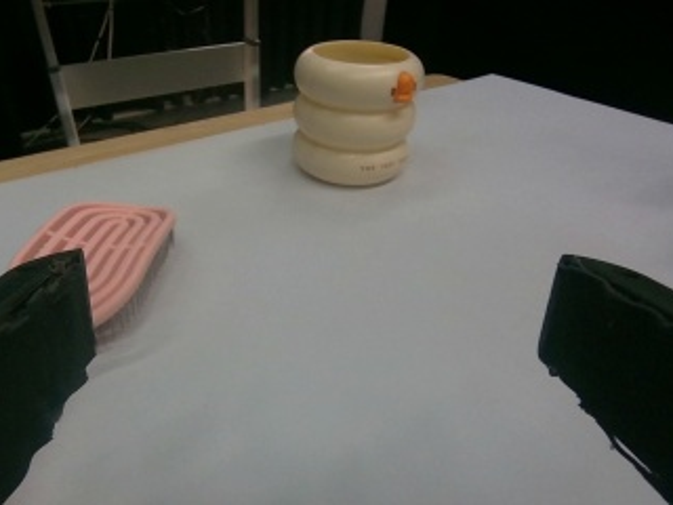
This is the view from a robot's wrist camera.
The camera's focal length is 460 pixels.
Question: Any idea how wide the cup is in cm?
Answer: 9.7 centimetres or so.

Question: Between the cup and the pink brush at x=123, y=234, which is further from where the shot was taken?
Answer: The cup, it's more distant.

